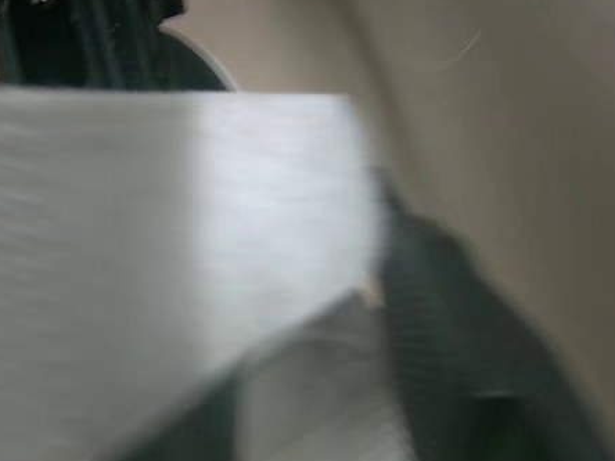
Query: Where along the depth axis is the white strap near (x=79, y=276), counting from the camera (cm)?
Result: It's roughly 7 centimetres from the lens.
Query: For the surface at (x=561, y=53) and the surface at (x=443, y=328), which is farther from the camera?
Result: The surface at (x=561, y=53), it's more distant.
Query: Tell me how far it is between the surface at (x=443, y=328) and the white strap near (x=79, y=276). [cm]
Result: Somewhere around 5 centimetres.
